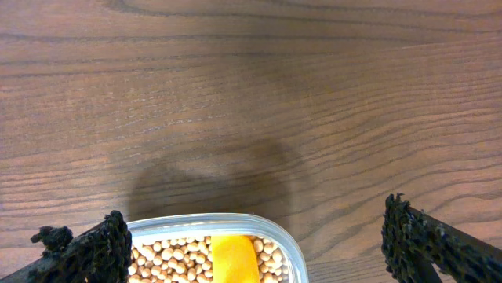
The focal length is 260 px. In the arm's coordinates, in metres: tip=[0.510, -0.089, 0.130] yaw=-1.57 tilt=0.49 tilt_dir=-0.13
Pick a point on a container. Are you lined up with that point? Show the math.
Container: pixel (206, 224)
Spot straight below the gripper: (238, 186)
Offset right in the image ≈ -0.022 m
Offset up in the image ≈ -0.015 m
Image right, in the arm's axes = (cos(yaw), sin(yaw)) = (cos(-1.57), sin(-1.57)) = (0.001, -1.000)
Image up, in the arm's axes = (-sin(yaw), cos(yaw)) = (1.000, 0.001)
Move = offset right * image right + offset up * image up = -0.022 * (0.001, -1.000) + (-0.015) * (1.000, 0.001) = (-0.015, 0.022) m
New position = tip + move = (0.510, -0.089) + (-0.015, 0.022) = (0.495, -0.067) m
Length of the move = sqrt((-0.015)^2 + 0.022^2) = 0.027 m
Lined up (within 0.02 m)? 0.027 >= 0.02, so no
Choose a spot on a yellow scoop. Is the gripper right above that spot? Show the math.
Yellow scoop: pixel (234, 255)
Spot straight below the gripper: (238, 186)
Offset right in the image ≈ -0.004 m
Offset up in the image ≈ -0.038 m
Image right, in the arm's axes = (cos(yaw), sin(yaw)) = (cos(-1.57), sin(-1.57)) = (0.001, -1.000)
Image up, in the arm's axes = (-sin(yaw), cos(yaw)) = (1.000, 0.001)
Move = offset right * image right + offset up * image up = -0.004 * (0.001, -1.000) + (-0.038) * (1.000, 0.001) = (-0.038, 0.004) m
New position = tip + move = (0.510, -0.089) + (-0.038, 0.004) = (0.472, -0.085) m
Length of the move = sqrt((-0.038)^2 + 0.004^2) = 0.038 m
Lined up (within 0.02 m)? 0.038 >= 0.02, so no
